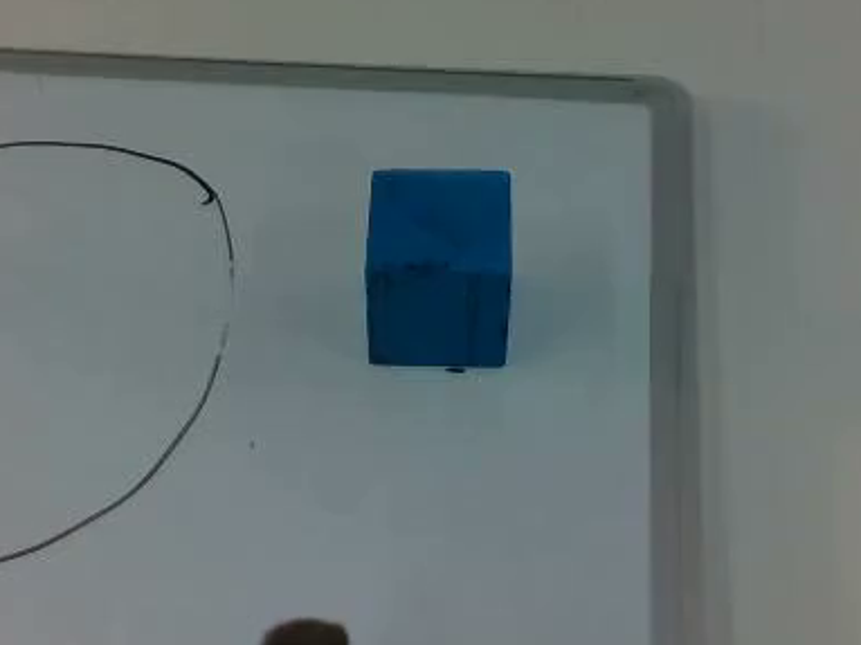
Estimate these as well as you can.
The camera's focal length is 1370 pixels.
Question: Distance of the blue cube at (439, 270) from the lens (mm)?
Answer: 454 mm.

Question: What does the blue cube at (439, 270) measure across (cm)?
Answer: 4.9 cm.

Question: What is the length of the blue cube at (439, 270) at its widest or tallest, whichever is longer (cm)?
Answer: 7.0 cm.

